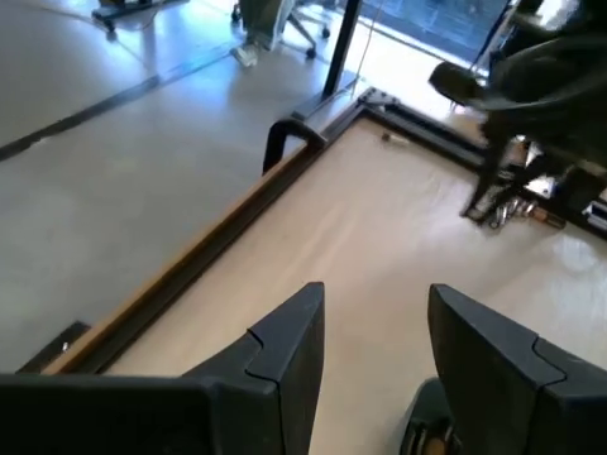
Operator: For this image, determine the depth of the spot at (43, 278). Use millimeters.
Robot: 1286 mm
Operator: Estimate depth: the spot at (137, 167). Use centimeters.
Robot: 169.2 cm
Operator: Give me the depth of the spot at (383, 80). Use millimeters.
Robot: 2706 mm
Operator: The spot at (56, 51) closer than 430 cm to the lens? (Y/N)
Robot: Y
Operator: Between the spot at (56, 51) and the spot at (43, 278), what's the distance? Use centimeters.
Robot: 142.5 cm
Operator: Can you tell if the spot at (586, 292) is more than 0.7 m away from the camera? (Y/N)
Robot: N
